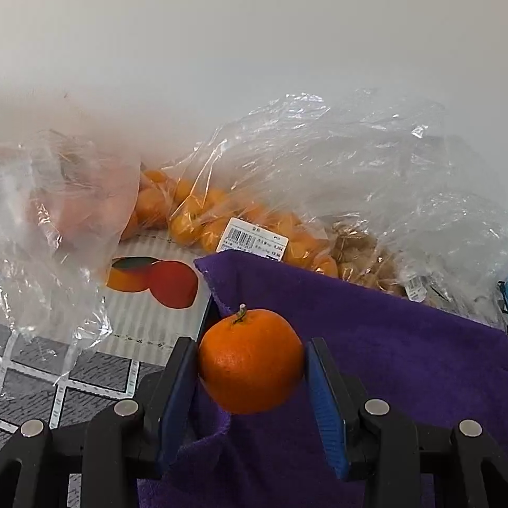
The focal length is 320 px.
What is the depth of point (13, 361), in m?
0.15
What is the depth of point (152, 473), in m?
0.06
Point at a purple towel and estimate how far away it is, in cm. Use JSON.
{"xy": [254, 493], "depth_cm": 14.7}
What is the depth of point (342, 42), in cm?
26.5
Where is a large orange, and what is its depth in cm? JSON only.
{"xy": [251, 357], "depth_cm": 10.3}
